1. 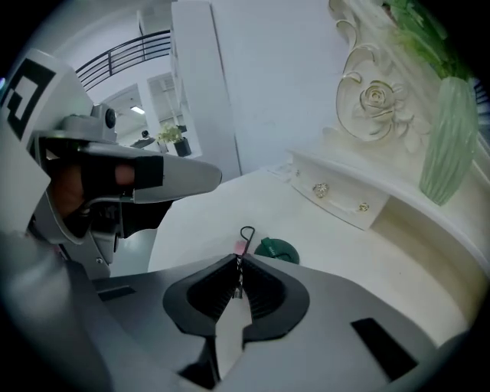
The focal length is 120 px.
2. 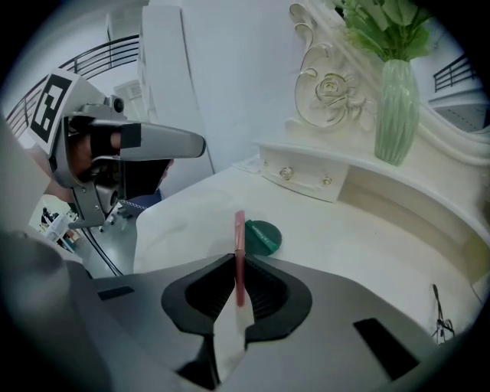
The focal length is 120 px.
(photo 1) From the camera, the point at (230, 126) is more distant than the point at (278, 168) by 13.7 inches.
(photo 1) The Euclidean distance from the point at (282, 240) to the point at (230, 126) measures 29.9 inches.
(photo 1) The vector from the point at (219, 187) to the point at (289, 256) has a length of 9.3 inches.
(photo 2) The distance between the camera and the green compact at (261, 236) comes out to 5.1 inches.
